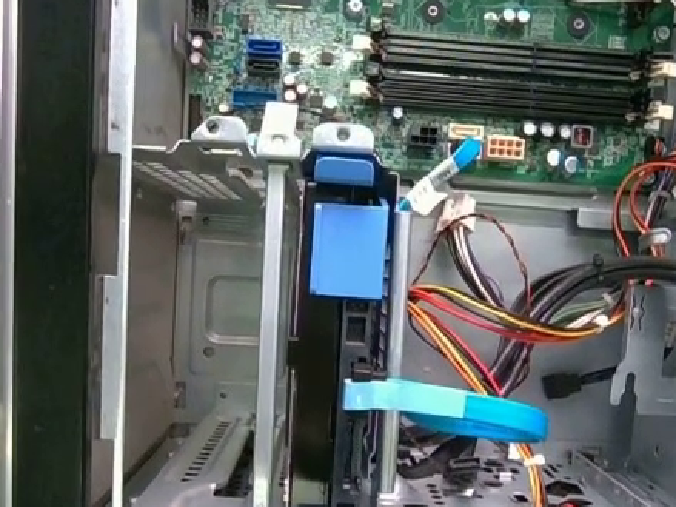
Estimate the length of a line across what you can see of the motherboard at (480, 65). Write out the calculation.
True size ≈ 23.3 cm
Edges: (190, 65), (667, 65)
Apparent size = 667 - 190 = 477 px
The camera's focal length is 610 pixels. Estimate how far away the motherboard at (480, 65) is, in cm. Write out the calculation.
Distance from the camera = focal length × true size / apparent size = 610 × 23.3 / 477 = 29.8 cm
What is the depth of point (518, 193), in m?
0.33
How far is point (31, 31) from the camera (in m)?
0.15
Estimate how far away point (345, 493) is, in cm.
18.5
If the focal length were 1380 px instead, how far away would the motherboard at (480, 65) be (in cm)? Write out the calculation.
Distance from the camera = focal length × true size / apparent size = 1380 × 23.3 / 477 = 67.4 cm
